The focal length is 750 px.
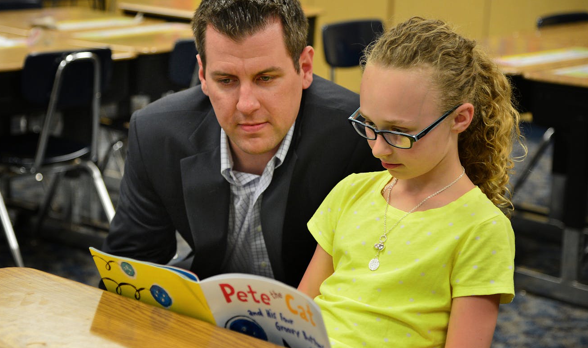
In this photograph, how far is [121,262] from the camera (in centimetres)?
112

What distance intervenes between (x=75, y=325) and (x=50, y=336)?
42mm

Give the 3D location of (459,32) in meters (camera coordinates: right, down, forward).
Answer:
(0.27, -0.24, 1.25)

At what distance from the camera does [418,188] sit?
1.24 meters

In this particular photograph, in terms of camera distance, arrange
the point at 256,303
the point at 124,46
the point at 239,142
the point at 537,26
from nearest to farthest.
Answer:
1. the point at 256,303
2. the point at 239,142
3. the point at 124,46
4. the point at 537,26

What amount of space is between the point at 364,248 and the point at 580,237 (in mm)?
1853

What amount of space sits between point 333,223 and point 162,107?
0.56m

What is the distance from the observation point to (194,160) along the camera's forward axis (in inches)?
63.1

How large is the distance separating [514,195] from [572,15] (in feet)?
4.72

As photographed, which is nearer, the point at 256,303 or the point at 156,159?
the point at 256,303

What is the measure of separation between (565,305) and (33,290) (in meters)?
2.22

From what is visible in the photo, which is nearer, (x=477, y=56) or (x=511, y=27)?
(x=477, y=56)

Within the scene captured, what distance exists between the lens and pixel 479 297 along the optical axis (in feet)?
3.59

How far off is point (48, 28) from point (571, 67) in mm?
2587

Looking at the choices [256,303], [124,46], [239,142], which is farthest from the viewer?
[124,46]

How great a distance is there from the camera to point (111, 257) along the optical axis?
3.68 ft

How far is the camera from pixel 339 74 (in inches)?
255

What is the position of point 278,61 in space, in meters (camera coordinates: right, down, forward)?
(-0.03, -0.21, 1.41)

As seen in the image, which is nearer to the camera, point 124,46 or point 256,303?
point 256,303

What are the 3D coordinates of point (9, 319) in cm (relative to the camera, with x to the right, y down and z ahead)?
(-41, 21, 107)

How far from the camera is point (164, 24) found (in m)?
4.17

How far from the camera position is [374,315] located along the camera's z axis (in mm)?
1171

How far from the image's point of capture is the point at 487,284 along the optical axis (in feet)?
3.57
